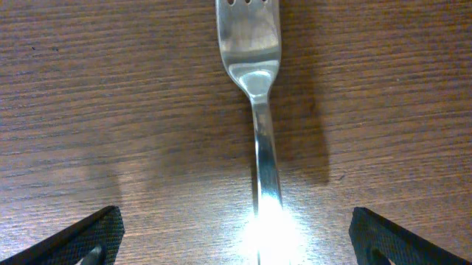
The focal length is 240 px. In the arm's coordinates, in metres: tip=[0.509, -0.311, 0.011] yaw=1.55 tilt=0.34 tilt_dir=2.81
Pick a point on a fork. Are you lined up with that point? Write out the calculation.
Fork: at (248, 21)
Going straight down, the gripper lands at: (229, 203)
Gap right in the picture: about 0.006 m
Gap up in the picture: about 0.078 m
Picture right, in the arm's axes = (cos(yaw), sin(yaw)) = (cos(1.55), sin(1.55)) = (0.021, 1.000)
Picture up, in the arm's axes = (-sin(yaw), cos(yaw)) = (-1.000, 0.021)
Move = gap right * picture right + gap up * picture up = 0.006 * (0.021, 1.000) + 0.078 * (-1.000, 0.021) = (-0.078, 0.008) m
Goal = tip + move = (0.509, -0.311) + (-0.078, 0.008) = (0.431, -0.303) m
Length of the move = sqrt((-0.078)^2 + 0.008^2) = 0.078 m
Lined up (within 0.02 m)? 0.078 >= 0.02, so no
